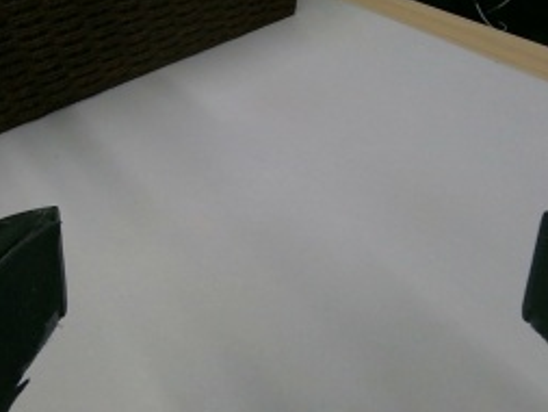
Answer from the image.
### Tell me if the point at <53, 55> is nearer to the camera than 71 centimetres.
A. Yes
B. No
A

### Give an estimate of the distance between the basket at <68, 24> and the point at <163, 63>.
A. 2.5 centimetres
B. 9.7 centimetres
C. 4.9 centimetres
B

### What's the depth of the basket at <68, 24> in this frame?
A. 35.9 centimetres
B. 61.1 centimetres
A

